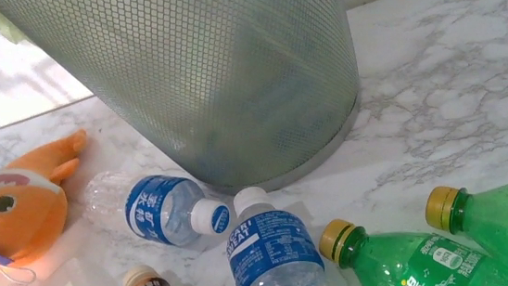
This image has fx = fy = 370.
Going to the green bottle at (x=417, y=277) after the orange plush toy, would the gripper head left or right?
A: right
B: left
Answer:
A
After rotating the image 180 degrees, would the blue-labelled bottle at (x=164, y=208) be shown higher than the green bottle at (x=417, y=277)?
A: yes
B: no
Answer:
B
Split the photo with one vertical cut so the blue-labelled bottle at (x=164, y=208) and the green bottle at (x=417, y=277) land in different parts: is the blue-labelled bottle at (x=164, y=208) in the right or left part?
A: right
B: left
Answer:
B
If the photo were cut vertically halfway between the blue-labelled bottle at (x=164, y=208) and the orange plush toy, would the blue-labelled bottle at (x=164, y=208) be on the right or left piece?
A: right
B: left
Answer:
A
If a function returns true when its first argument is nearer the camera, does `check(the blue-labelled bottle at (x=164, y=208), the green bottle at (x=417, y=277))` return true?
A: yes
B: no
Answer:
B
